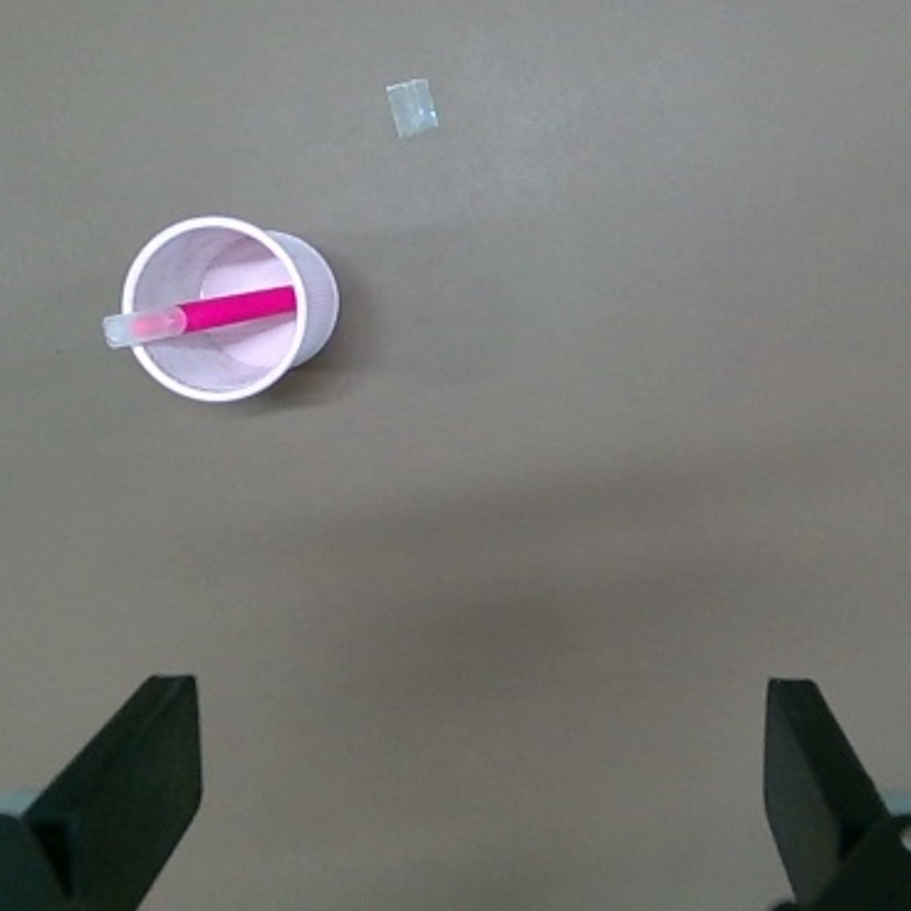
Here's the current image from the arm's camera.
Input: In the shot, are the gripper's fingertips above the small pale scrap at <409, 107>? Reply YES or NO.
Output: NO
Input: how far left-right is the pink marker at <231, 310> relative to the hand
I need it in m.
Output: 0.156 m to the left
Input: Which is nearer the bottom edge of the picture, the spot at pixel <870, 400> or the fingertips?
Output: The fingertips
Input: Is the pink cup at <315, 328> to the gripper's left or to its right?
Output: Left
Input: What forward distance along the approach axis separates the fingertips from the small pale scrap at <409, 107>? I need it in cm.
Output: 39.0 cm
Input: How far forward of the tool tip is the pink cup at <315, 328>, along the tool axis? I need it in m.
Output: 0.350 m
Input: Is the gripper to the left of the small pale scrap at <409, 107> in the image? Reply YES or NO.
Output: NO
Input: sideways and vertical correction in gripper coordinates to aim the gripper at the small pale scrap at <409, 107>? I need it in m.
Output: 0.068 m to the left and 0.158 m up
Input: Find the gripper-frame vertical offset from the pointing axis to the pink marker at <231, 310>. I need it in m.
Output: 0.046 m up
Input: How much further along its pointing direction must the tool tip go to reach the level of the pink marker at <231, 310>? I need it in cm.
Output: 34.2 cm
